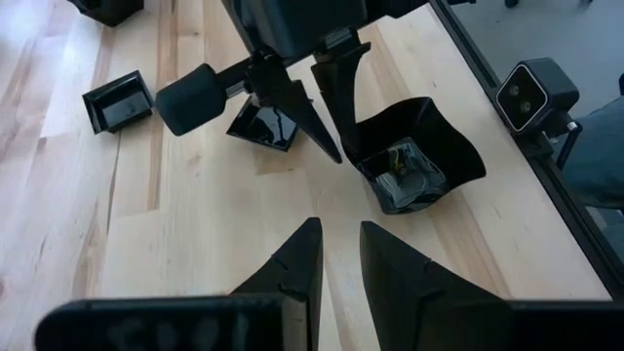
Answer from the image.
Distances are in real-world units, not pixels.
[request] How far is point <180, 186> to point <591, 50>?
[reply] Looks like 67.8 in.
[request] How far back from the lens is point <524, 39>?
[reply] It's about 54.1 in away.
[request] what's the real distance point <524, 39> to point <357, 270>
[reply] About 62.9 in, straight-line.
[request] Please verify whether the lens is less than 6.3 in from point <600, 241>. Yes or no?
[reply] no
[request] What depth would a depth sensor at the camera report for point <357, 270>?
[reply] About 9.2 in.
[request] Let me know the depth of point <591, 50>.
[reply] Depth: 51.4 in.
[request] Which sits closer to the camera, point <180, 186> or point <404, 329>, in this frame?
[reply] The closer one is point <404, 329>.
